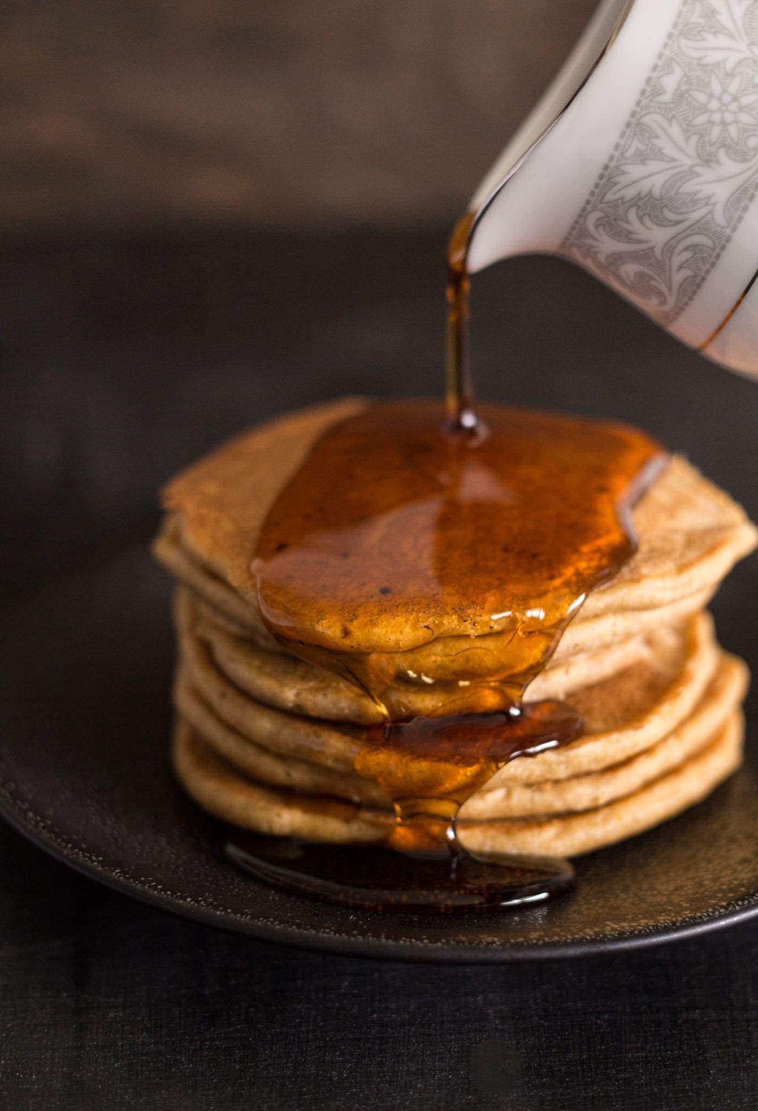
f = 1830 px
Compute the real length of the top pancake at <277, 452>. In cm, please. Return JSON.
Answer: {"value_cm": 10}
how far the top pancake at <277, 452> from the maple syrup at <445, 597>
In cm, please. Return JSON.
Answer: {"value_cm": 7}
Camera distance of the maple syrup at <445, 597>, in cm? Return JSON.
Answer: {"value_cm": 29}
